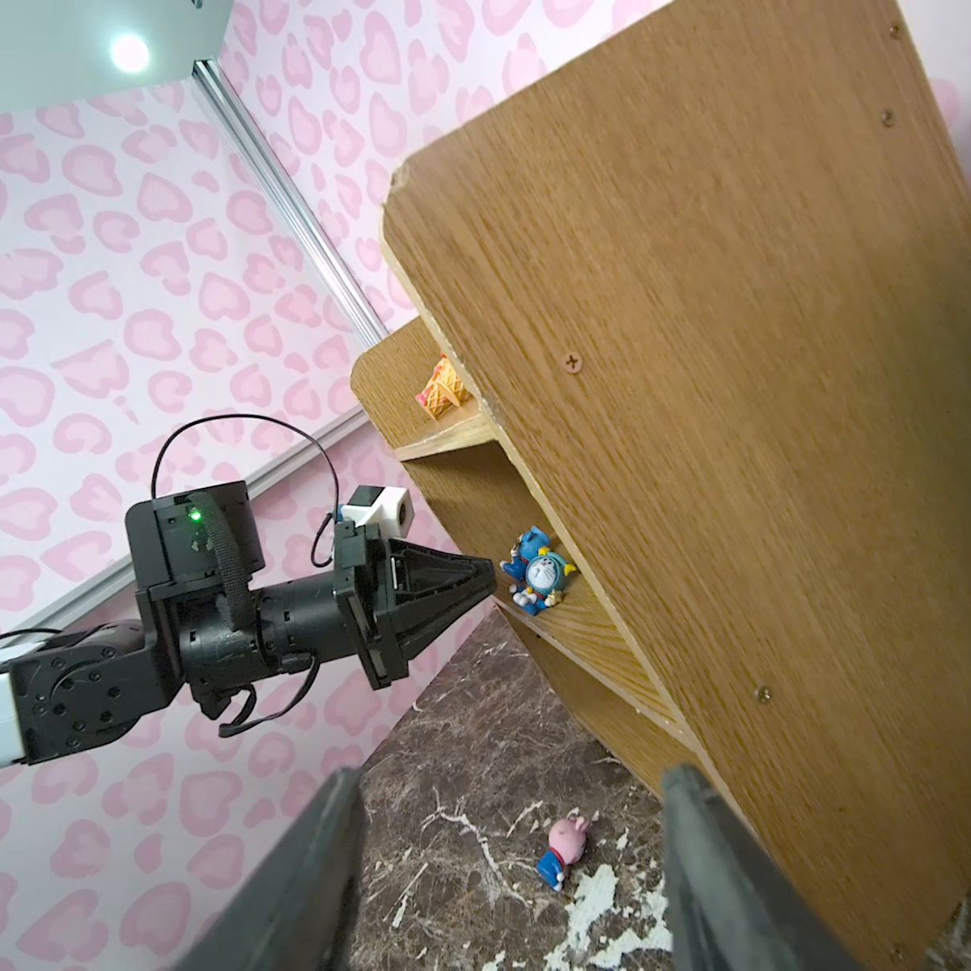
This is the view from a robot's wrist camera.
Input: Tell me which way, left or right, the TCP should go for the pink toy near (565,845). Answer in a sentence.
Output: Aligning the TCP with the pink toy near (565,845) requires a shift to the right.
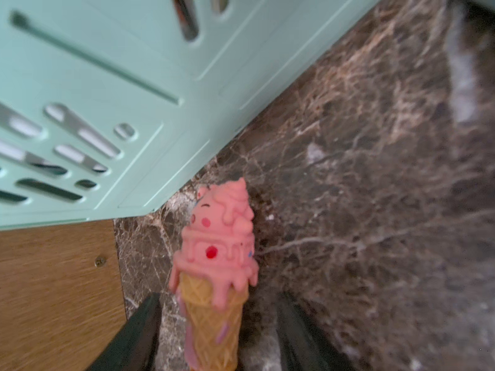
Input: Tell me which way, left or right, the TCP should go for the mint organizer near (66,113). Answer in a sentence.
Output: Aligning the TCP with the mint organizer near (66,113) requires a shift to the left.
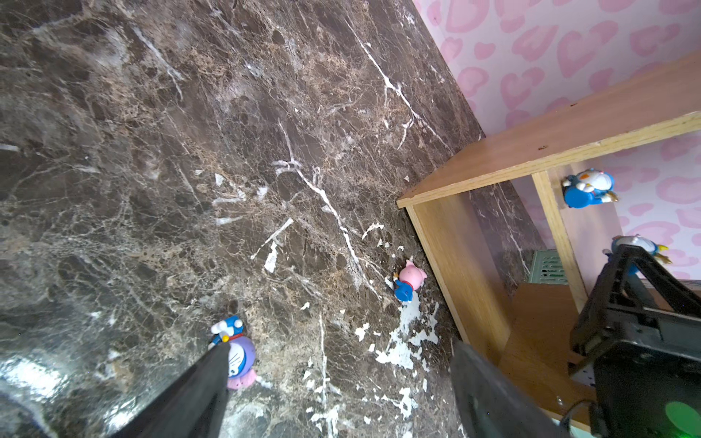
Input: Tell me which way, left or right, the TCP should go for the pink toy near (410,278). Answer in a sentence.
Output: Aligning the TCP with the pink toy near (410,278) requires a shift to the right.
